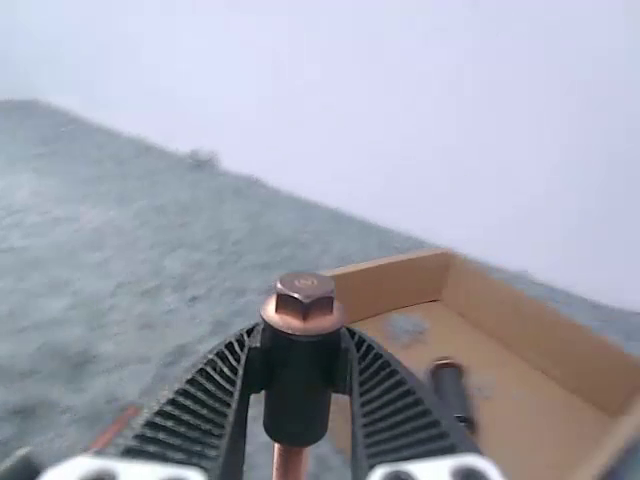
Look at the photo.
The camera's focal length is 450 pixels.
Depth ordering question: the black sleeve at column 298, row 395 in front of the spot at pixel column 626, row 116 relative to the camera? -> Yep.
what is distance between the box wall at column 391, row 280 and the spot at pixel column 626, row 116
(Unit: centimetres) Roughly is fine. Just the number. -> 22
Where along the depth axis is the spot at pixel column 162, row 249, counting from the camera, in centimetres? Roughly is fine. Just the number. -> 32
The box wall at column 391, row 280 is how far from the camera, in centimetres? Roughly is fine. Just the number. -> 29
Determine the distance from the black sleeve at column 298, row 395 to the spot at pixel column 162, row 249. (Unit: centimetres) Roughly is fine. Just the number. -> 24
